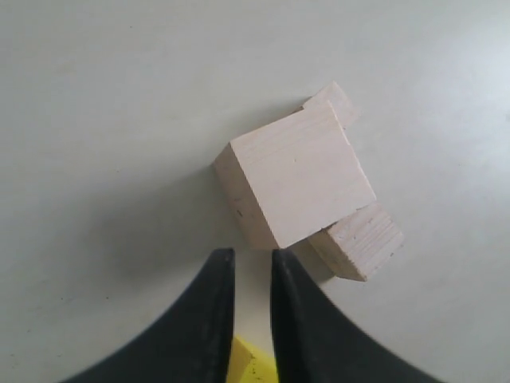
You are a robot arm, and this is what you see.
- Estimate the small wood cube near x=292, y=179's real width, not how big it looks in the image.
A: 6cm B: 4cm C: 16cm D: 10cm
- D
